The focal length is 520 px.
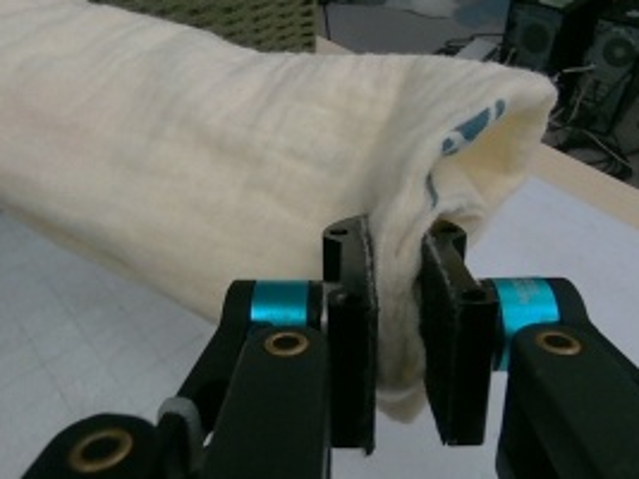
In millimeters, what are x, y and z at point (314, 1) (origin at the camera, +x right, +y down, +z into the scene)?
(-4, -209, 456)

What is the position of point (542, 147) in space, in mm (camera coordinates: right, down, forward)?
(186, -77, 427)

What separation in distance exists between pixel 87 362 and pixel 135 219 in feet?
0.579

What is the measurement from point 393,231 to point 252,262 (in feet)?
0.144

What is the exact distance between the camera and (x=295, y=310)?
0.269 feet

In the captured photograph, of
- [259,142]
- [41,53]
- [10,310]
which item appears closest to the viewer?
[259,142]

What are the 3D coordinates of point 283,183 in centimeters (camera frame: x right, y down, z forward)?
(-0.8, -1.3, 12.1)

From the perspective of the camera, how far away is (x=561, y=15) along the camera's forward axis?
54.63 inches

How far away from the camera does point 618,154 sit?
1502mm

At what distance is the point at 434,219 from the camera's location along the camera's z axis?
9.7cm

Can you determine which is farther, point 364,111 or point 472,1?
point 472,1

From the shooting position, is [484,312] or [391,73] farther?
[391,73]

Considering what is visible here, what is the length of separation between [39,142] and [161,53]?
0.039 metres

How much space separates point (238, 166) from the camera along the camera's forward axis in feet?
0.401

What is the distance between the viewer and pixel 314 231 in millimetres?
124

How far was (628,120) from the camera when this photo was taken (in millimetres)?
1659

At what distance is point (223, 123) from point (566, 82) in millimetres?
1677

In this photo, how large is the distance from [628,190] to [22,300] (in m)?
0.424

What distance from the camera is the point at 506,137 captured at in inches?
4.71

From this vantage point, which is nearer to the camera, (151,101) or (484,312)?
(484,312)

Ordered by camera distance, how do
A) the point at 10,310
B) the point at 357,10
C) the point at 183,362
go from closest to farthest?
the point at 183,362 → the point at 10,310 → the point at 357,10

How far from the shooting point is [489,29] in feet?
7.264

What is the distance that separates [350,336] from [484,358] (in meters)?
0.021
